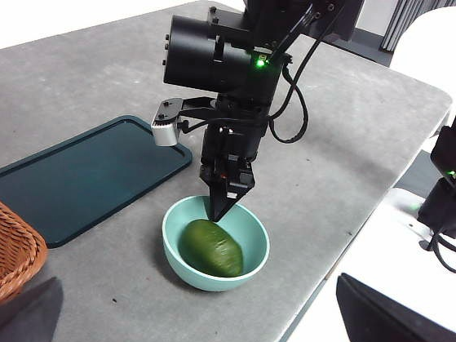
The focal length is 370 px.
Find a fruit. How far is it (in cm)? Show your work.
Location: (212, 246)
Edge pixels: (182, 234), (243, 265)
Size in pixels = √((243 - 182)² + (265 - 234)²) = 68 px
Actual size ≈ 8.0 cm
Distance from the camera = focal length × actual size / size in pixels = 370 × 8.0 / 68 = 43.5 cm
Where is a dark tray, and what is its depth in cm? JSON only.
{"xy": [89, 175], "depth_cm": 53.0}
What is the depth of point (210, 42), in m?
0.34
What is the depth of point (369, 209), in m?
0.55
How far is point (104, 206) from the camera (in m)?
0.49
